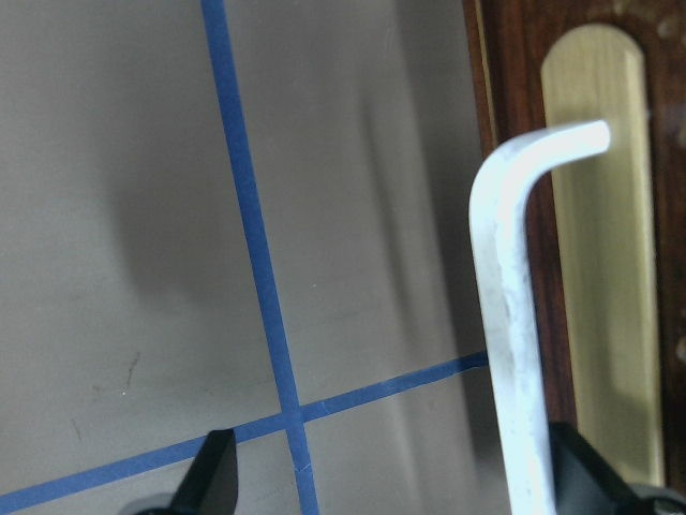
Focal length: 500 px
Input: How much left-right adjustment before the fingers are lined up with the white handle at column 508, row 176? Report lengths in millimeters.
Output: right by 29
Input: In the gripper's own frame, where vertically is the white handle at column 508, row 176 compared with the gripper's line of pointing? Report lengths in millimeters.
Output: up by 82
